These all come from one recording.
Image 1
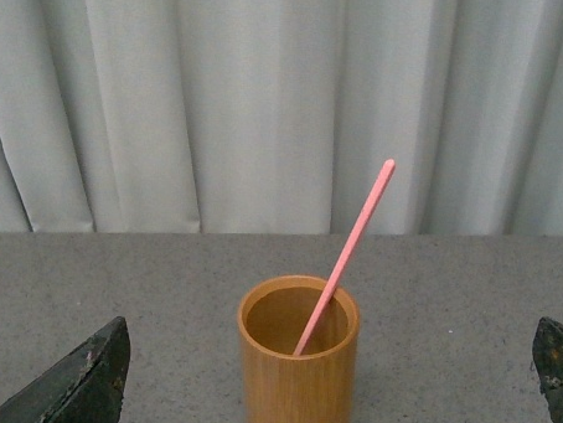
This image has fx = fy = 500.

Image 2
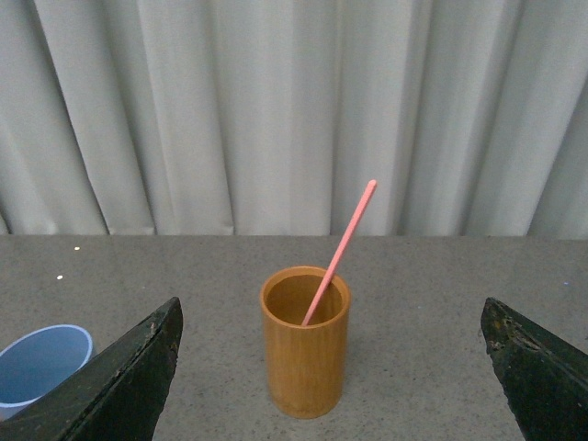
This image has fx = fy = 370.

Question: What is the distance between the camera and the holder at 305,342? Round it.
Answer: 0.30 m

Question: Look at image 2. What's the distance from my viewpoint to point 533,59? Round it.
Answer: 0.53 m

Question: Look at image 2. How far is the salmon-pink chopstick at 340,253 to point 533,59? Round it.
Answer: 0.45 m

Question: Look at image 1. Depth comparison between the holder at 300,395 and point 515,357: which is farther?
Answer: Point 515,357

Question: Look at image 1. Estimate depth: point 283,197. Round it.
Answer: 0.61 m

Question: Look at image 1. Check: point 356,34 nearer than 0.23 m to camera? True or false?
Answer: False

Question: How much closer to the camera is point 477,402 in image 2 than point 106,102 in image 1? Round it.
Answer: 0.17 m

